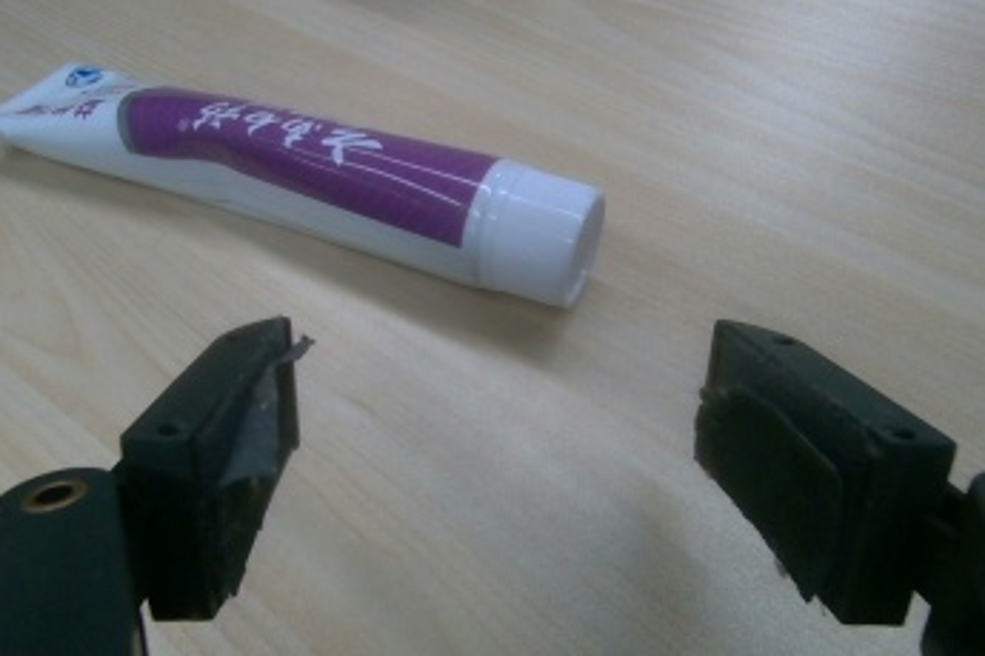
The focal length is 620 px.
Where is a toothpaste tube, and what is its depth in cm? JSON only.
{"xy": [458, 212], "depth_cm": 13.0}
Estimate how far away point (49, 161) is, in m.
0.20
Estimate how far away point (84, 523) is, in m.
0.06
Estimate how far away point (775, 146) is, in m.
0.17
